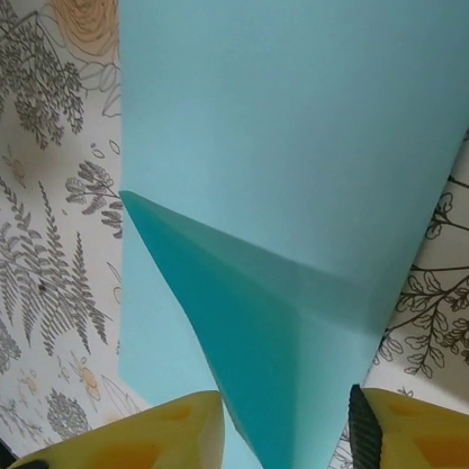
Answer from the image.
From the lens, the turquoise paper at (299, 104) is about 10 cm away.
Centering the claw on the turquoise paper means moving it 0 cm to the right and 6 cm up.
